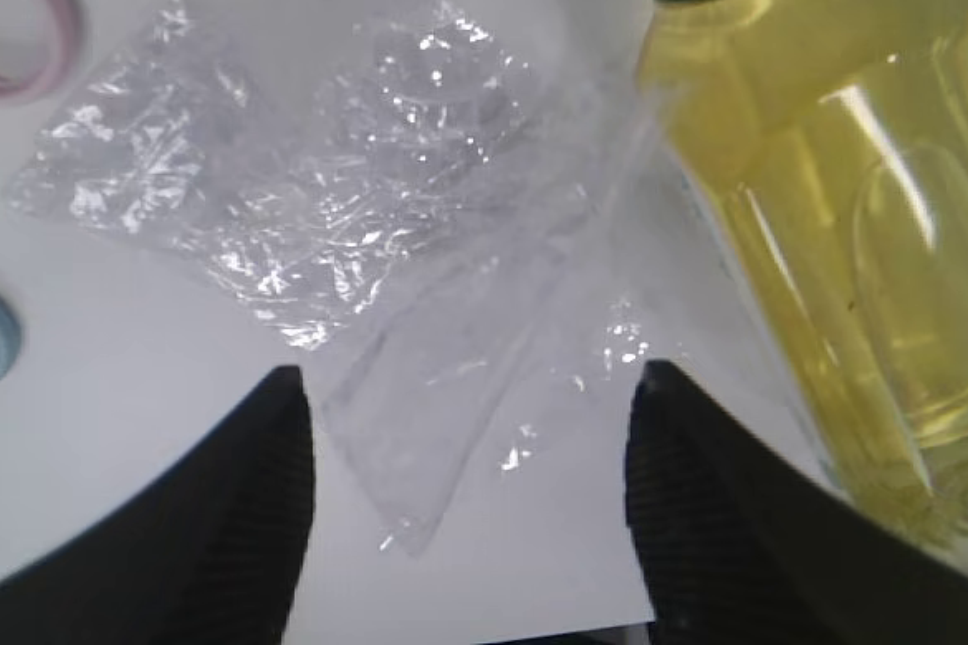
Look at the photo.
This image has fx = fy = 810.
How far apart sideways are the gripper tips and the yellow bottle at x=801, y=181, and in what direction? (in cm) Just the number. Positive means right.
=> 5.5
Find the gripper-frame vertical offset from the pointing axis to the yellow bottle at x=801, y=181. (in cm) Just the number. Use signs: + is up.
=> 2.4
